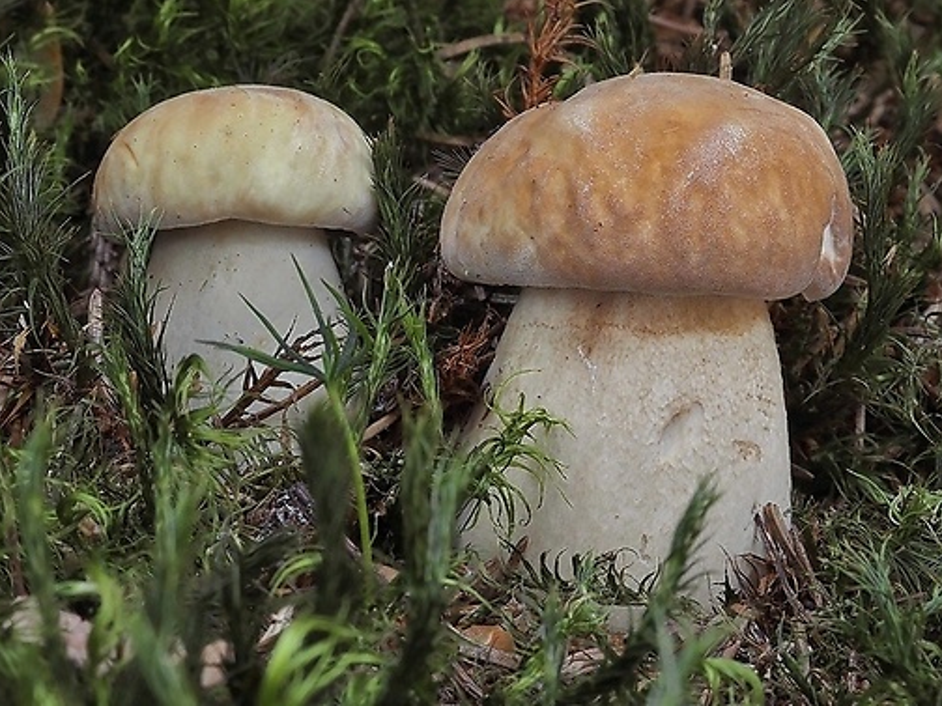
Query: How wide is the pale-capped mushroom @ (240,210) from the gripper's point of view in cm? Format: JSON
Result: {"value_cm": 6.2}
Query: How wide is the white mushroom stem @ (643,423) from the gripper's point of view in cm? Format: JSON
Result: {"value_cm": 6.8}
Query: How wide is the brown-capped mushroom @ (651,301) from the gripper's point of view in cm? Format: JSON
Result: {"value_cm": 8.0}
Query: What is the longest dimension of the mushroom cap @ (655,197) in cm? Format: JSON
Result: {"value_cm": 8.0}
Query: I want to know how far the brown-capped mushroom @ (651,301) is from the camera. Report lengths in cm. Format: JSON
Result: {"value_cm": 35.3}
